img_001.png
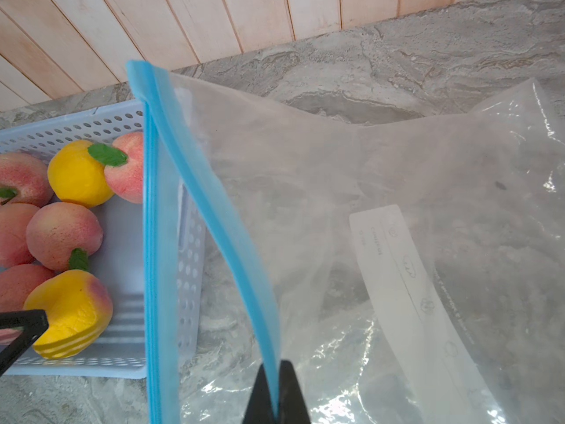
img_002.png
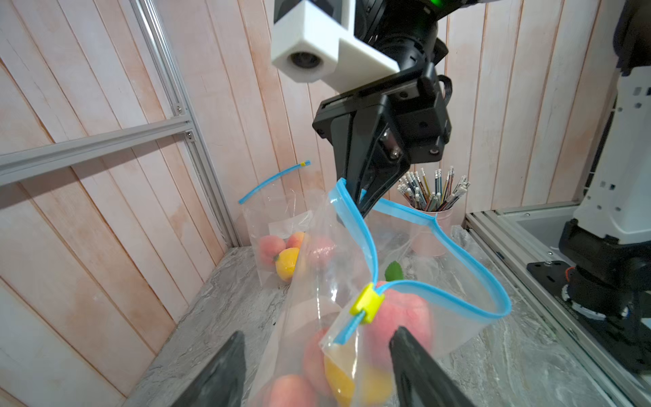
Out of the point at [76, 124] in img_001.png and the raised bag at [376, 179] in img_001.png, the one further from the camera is the point at [76, 124] in img_001.png.
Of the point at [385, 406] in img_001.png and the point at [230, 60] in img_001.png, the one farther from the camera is the point at [230, 60] in img_001.png.
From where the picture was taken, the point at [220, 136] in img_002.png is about 0.606 m away.
